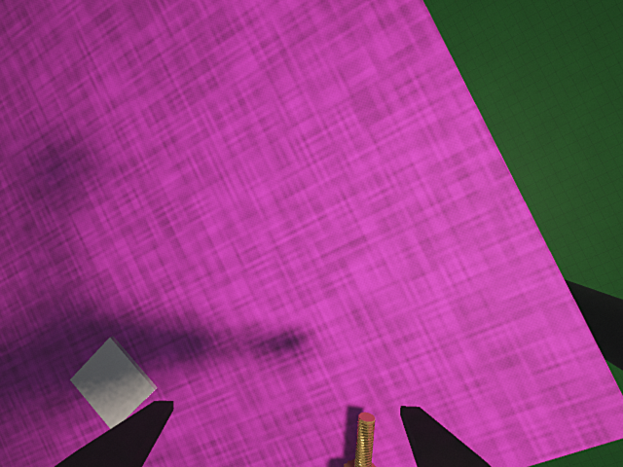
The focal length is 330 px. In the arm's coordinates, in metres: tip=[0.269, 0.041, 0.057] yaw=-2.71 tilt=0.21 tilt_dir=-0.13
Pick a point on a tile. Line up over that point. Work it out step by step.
Tile: pixel (113, 382)
Spot straight below the gripper: (323, 325)
Offset right in the image ≈ -0.178 m
Offset up in the image ≈ -0.063 m
Image right, in the arm's axes = (cos(yaw), sin(yaw)) = (cos(-2.71), sin(-2.71)) = (-0.908, -0.418)
Image up, in the arm's axes = (-sin(yaw), cos(yaw)) = (0.418, -0.908)
Move = offset right × image right + offset up × image up = -0.178 × (-0.908, -0.418) + (-0.063) × (0.418, -0.908) = (0.135, 0.132) m
New position = tip + move = (0.269, 0.041) + (0.135, 0.132) = (0.404, 0.173) m
Length of the move = √(0.135² + 0.132²) = 0.189 m
Lined up already (within 0.02 m)? 0.189 ≥ 0.02, so no
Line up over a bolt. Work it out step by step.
Bolt: pixel (364, 442)
Spot straight below the gripper: (323, 325)
Offset right in the image ≈ 0.032 m
Offset up in the image ≈ -0.073 m
Image right, in the arm's axes = (cos(yaw), sin(yaw)) = (cos(-2.71), sin(-2.71)) = (-0.908, -0.418)
Image up, in the arm's axes = (-sin(yaw), cos(yaw)) = (0.418, -0.908)
Move = offset right × image right + offset up × image up = 0.032 × (-0.908, -0.418) + (-0.073) × (0.418, -0.908) = (-0.060, 0.053) m
New position = tip + move = (0.269, 0.041) + (-0.060, 0.053) = (0.209, 0.094) m
Length of the move = √((-0.060)² + 0.053²) = 0.080 m
Lined up already (within 0.02 m)? 0.080 ≥ 0.02, so no
